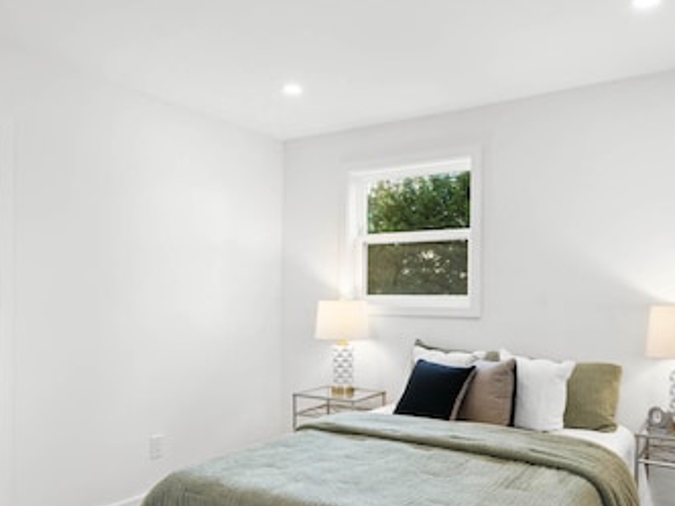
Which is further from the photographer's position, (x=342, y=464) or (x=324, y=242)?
(x=324, y=242)

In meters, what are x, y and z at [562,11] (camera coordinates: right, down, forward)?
(0.94, -1.00, 2.63)

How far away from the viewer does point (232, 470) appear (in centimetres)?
228

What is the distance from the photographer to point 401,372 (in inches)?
162

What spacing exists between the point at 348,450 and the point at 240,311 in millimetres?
1978

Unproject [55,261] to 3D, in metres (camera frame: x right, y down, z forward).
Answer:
(-1.44, 0.05, 3.22)

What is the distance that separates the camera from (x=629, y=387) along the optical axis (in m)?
3.27

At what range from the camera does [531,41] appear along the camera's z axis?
9.63 ft

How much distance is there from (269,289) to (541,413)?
2.27m

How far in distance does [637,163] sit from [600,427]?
1.43 meters

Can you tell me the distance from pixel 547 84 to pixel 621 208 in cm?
80

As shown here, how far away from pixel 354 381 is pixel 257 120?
1.91 m

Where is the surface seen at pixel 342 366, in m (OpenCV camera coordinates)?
(0.04, 0.79, 4.23)

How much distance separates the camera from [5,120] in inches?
119

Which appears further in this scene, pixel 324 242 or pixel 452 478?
pixel 324 242

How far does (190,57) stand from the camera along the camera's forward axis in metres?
3.20

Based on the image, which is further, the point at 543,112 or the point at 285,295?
the point at 285,295

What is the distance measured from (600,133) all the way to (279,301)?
2494mm

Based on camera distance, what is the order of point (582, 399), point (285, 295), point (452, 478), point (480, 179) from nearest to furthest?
point (452, 478), point (582, 399), point (480, 179), point (285, 295)

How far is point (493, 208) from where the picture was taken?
382cm

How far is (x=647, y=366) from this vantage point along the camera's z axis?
3234mm

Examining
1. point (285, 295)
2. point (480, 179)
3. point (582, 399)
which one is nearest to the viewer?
point (582, 399)

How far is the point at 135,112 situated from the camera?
368 cm
